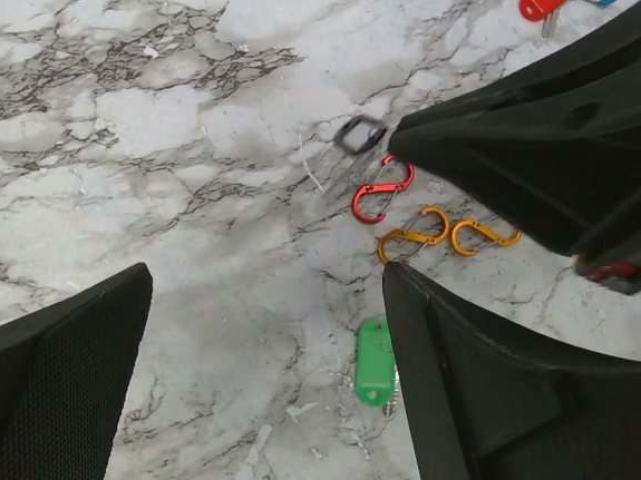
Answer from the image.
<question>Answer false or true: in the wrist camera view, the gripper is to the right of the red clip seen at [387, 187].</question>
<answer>false</answer>
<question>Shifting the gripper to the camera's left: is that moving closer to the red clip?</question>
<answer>no</answer>
